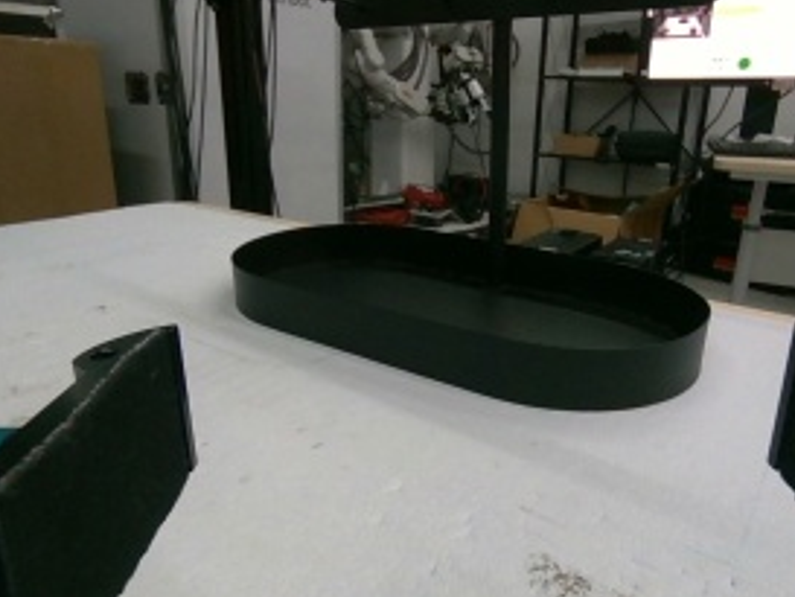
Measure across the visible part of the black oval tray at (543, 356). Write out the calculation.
True size ≈ 25.8 cm
Edge pixels: (233, 275), (701, 356)
Apparent size = √((701 - 233)² + (356 - 275)²) = 475 px
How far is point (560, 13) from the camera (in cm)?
34.1
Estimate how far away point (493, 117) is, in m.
0.390
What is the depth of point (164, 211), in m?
0.697
